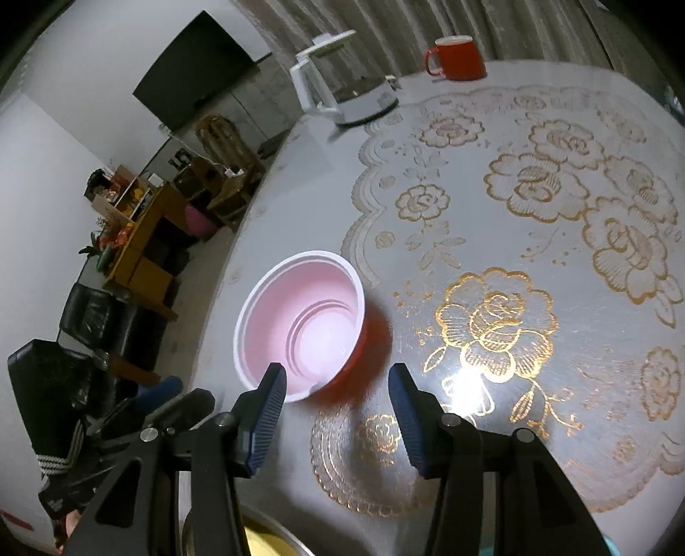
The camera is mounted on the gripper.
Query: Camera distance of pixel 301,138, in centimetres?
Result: approximately 48.7 centimetres
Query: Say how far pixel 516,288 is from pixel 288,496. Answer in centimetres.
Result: approximately 24.6 centimetres
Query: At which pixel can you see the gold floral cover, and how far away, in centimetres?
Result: 535,214, 17.6 centimetres
